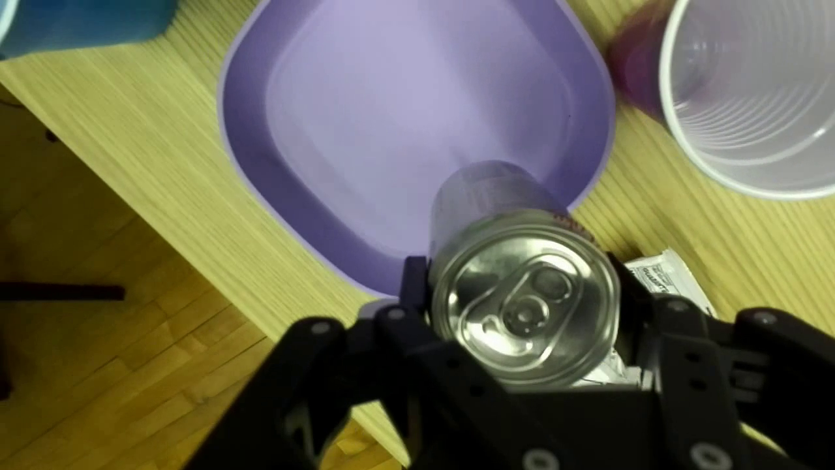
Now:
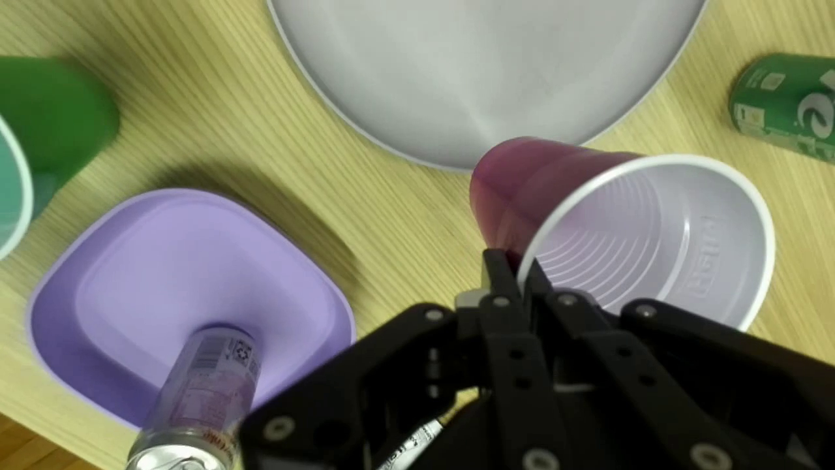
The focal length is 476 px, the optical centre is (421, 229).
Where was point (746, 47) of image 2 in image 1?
out of view
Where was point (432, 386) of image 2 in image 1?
on the gripper
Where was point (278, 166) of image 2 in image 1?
out of view
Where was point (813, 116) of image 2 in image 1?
out of view
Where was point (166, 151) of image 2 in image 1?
out of view
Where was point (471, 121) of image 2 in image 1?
out of view
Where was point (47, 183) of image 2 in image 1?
out of view
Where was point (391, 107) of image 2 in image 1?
out of view
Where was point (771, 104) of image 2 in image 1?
out of view
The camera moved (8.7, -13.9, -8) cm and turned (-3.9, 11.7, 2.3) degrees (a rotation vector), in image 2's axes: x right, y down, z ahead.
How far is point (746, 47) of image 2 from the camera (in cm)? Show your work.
In image 1: out of view, so can't triangulate
Estimated depth ~ 31.9 cm
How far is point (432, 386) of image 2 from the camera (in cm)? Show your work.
In image 1: it moves with the camera, so can't triangulate
Estimated depth ~ 11.9 cm
